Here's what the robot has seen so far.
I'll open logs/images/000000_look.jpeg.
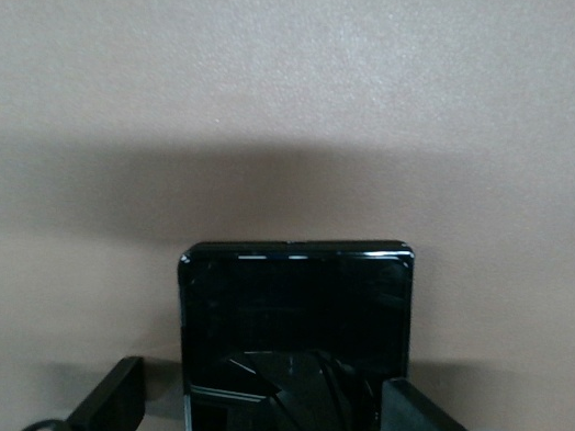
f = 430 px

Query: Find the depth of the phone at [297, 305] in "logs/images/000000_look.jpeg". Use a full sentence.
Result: The scene depth at the phone at [297, 305] in "logs/images/000000_look.jpeg" is 127 mm.
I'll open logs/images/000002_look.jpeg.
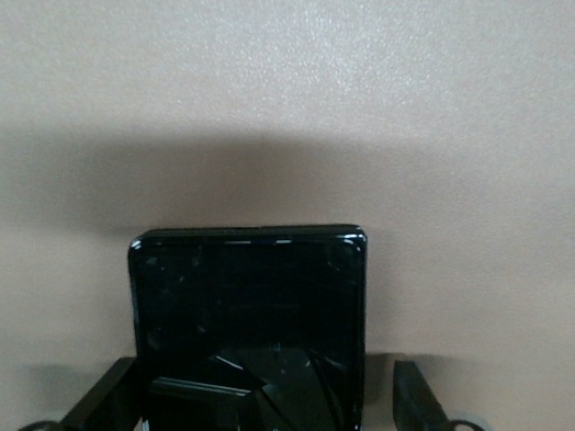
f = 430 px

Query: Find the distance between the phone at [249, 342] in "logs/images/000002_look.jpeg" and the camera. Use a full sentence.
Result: The estimated depth of the phone at [249, 342] in "logs/images/000002_look.jpeg" from the camera is 129 mm.
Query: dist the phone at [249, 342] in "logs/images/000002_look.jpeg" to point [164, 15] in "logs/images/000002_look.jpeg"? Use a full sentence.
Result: Measured in 3D, the distance from the phone at [249, 342] in "logs/images/000002_look.jpeg" to point [164, 15] in "logs/images/000002_look.jpeg" is 97 mm.
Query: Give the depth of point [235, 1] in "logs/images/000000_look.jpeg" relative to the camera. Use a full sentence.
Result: Point [235, 1] in "logs/images/000000_look.jpeg" has a depth from the camera of 119 mm.
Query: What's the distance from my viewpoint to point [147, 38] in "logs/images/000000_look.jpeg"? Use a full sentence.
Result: Point [147, 38] in "logs/images/000000_look.jpeg" sits 121 mm from the camera.
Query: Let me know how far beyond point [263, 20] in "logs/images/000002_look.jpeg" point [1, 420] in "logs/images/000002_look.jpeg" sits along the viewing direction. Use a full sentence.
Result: Along the depth axis, point [1, 420] in "logs/images/000002_look.jpeg" lies beyond point [263, 20] in "logs/images/000002_look.jpeg" by 24 mm.
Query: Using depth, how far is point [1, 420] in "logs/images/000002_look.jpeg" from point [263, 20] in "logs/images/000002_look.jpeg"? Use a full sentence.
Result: Point [1, 420] in "logs/images/000002_look.jpeg" and point [263, 20] in "logs/images/000002_look.jpeg" are 154 mm apart.
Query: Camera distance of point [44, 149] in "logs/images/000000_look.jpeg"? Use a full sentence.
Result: The scene depth at point [44, 149] in "logs/images/000000_look.jpeg" is 128 mm.
